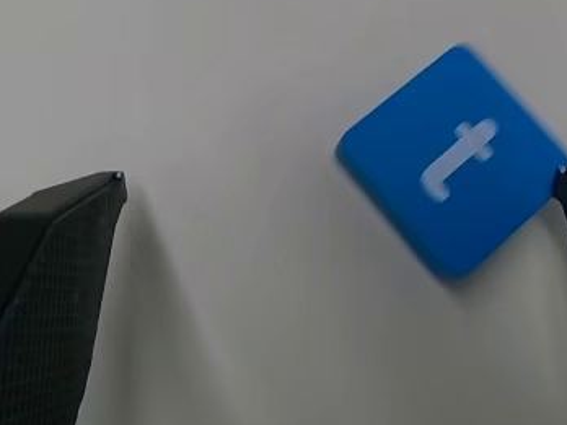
[request] 0.5 inches of clearance, enough for the blue block? Return a boolean.
[reply] false
